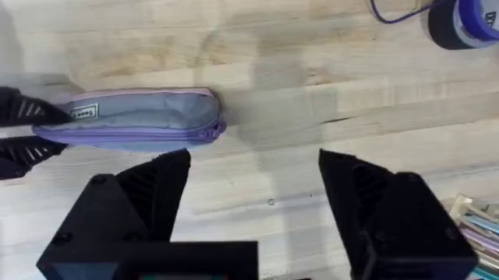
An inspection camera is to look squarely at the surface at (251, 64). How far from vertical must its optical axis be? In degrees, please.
0

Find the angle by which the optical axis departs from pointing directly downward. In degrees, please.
15

